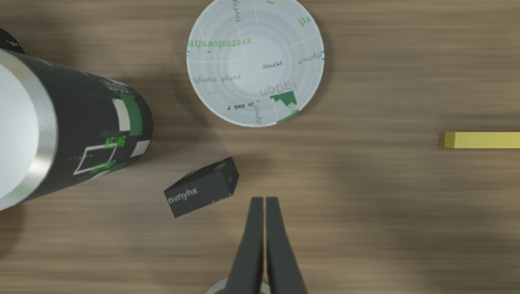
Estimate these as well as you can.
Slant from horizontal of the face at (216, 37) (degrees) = 46°
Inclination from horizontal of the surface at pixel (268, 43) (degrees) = 1°
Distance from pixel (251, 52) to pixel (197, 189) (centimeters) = 11.1 centimetres
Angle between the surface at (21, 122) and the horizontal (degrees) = 0°
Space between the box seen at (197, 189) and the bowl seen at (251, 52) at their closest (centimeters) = 2.5 centimetres
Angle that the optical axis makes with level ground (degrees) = 85°
